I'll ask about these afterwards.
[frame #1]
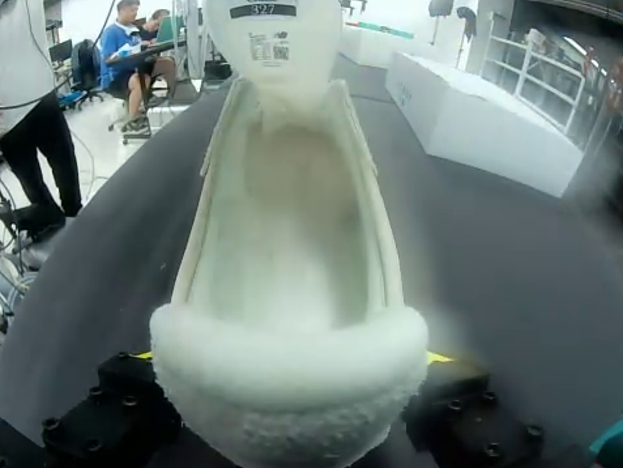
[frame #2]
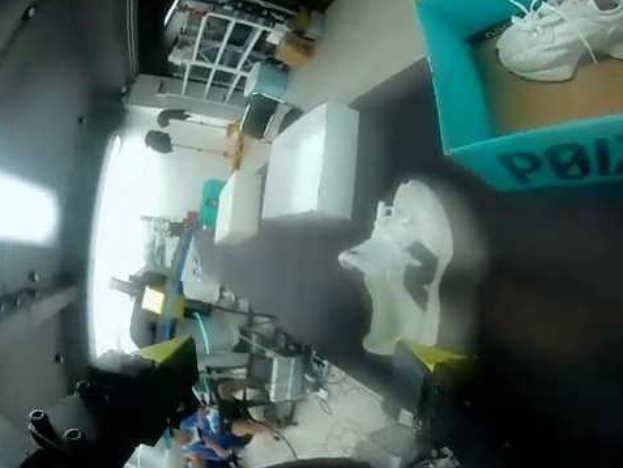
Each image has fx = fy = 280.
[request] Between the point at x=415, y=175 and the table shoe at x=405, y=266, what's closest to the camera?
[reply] table shoe at x=405, y=266
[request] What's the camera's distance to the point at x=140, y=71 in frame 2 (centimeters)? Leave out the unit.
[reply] 382.1
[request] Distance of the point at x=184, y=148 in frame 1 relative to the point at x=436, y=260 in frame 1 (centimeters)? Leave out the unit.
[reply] 28.6
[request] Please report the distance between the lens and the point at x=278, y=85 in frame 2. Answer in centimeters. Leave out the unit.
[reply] 341.8
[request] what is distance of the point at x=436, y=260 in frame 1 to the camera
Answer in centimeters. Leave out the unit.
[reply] 19.9
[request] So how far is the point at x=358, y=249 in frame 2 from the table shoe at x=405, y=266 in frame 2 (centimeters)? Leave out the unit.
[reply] 7.5
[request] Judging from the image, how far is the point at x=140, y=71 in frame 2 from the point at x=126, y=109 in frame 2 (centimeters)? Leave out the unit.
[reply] 84.7
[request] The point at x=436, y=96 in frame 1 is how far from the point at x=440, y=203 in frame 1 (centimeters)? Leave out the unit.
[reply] 15.9
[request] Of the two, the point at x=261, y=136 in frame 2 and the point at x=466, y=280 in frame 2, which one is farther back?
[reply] point at x=261, y=136 in frame 2
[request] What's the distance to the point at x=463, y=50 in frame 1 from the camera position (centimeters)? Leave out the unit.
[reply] 317.9
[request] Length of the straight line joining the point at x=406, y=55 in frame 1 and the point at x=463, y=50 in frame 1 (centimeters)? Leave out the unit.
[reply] 433.4
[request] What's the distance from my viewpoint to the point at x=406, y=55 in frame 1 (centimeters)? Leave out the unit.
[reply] 47.5
